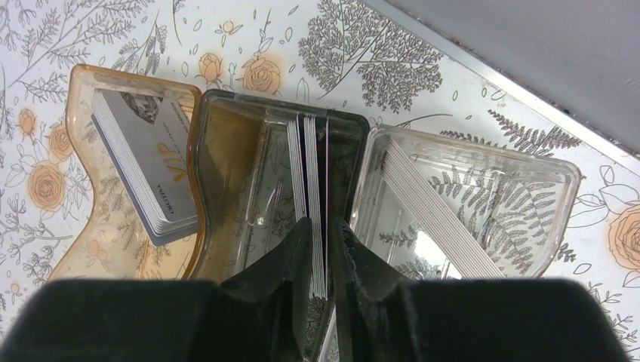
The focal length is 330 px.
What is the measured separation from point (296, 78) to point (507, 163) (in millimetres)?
135

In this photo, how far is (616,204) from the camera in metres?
0.172

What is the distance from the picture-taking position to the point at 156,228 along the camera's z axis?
0.174 meters

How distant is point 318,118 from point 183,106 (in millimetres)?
128

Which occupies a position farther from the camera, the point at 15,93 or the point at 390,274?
the point at 15,93

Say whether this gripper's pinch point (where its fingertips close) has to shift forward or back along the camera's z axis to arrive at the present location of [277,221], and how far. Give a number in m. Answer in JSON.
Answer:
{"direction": "forward", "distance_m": 0.068}

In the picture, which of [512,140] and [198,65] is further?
[198,65]

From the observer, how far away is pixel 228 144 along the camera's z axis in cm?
17.9

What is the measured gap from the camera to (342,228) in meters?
0.125

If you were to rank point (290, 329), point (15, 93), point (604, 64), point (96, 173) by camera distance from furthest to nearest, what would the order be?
point (15, 93), point (96, 173), point (604, 64), point (290, 329)

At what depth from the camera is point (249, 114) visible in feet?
0.615

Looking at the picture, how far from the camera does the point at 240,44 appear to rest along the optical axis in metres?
0.217

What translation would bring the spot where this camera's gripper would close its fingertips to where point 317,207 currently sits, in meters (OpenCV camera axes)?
(-0.002, -0.008, 0.000)

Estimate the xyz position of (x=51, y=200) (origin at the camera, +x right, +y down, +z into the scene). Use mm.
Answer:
(-220, 13, 262)

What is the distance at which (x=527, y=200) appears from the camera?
18.1 cm

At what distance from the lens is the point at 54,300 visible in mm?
32

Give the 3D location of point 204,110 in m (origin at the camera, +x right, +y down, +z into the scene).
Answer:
(-0.055, -0.035, 0.153)

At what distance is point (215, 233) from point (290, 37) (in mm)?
131

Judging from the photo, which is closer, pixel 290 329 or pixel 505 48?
pixel 290 329

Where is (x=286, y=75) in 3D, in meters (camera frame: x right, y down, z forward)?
(-0.024, -0.070, 0.210)

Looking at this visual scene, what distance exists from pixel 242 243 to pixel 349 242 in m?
0.134

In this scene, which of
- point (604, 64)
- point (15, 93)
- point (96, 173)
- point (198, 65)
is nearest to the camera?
point (604, 64)

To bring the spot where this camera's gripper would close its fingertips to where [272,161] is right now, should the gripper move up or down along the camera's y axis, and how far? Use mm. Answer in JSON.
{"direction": "up", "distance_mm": 34}

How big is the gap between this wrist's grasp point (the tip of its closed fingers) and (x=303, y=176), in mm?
23

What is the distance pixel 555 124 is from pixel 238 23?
0.662 feet

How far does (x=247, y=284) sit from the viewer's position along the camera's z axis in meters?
0.074

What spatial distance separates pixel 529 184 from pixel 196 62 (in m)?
0.224
